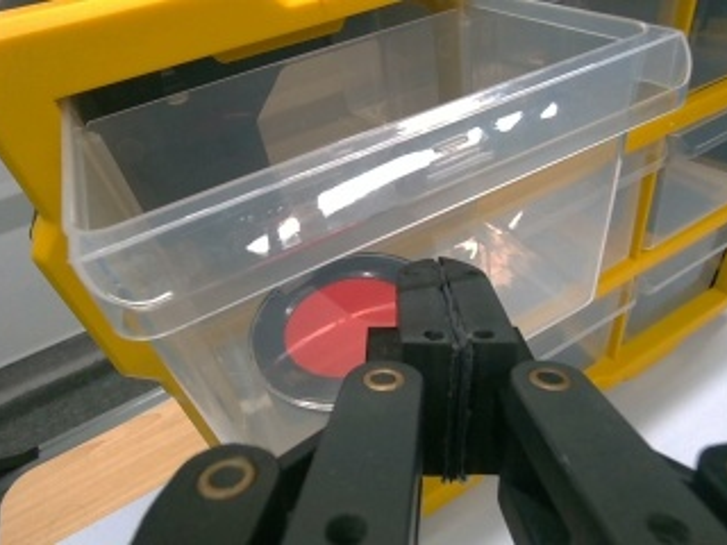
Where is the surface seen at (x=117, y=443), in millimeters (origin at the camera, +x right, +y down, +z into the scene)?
(-212, 148, 430)

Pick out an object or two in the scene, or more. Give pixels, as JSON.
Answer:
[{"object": "round disc", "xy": [341, 330]}, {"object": "drawer", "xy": [357, 171]}]

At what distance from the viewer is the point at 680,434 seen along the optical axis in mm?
328

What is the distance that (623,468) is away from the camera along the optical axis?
0.054 meters

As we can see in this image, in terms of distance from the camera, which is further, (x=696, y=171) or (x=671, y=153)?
(x=696, y=171)

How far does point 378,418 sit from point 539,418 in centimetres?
2.1

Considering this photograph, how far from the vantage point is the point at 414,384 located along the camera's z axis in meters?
0.072

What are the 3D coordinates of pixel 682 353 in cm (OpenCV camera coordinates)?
(25.2, 6.4, 37.7)

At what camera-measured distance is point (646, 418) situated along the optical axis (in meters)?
0.342

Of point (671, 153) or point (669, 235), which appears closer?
point (671, 153)

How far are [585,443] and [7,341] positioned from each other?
1585 mm

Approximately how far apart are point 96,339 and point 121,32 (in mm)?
87

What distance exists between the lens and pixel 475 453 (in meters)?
0.085

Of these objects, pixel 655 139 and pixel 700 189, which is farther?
pixel 700 189

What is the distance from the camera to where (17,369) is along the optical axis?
4.434 feet

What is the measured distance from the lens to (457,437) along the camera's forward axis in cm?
8.4

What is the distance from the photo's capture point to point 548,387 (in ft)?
0.233

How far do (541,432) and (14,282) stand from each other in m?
1.476
